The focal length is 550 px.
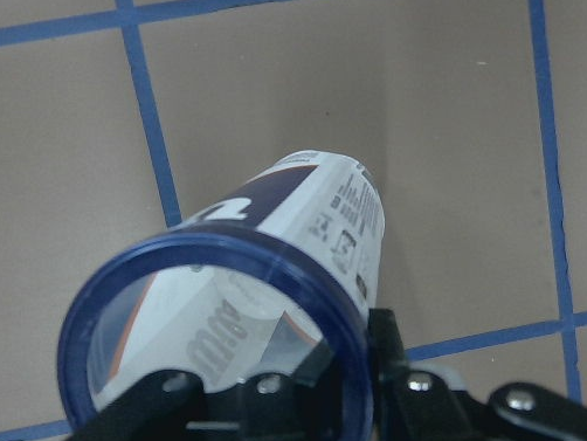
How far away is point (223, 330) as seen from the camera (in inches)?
7.59

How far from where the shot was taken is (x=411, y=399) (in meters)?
0.108

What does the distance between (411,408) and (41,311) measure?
0.296 meters

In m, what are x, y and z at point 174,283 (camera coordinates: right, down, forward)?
(-0.040, 0.021, 0.187)

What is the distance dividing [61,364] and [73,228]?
0.198 meters

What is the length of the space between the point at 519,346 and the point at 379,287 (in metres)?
0.105

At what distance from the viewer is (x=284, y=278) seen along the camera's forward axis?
128mm

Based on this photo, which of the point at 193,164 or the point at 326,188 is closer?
the point at 326,188

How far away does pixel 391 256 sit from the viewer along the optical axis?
34.5cm

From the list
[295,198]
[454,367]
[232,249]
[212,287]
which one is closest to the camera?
[232,249]

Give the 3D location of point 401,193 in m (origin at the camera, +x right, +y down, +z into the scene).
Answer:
(0.068, -0.017, 0.339)

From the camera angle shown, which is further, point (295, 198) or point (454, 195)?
point (454, 195)

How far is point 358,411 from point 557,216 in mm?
266

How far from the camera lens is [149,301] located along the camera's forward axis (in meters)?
0.178

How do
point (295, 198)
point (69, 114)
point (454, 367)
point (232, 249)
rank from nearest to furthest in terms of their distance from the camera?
1. point (232, 249)
2. point (295, 198)
3. point (69, 114)
4. point (454, 367)

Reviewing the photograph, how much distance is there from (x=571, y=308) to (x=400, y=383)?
29.2 centimetres

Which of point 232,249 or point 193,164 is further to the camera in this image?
point 193,164

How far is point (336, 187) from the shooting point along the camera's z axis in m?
0.214

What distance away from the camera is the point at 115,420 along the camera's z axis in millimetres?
101

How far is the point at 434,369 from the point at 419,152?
0.143 m

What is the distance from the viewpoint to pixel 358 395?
0.439 ft

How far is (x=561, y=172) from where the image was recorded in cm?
34.1

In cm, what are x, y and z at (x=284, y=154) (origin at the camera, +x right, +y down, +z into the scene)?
(-0.5, -4.0, 33.2)
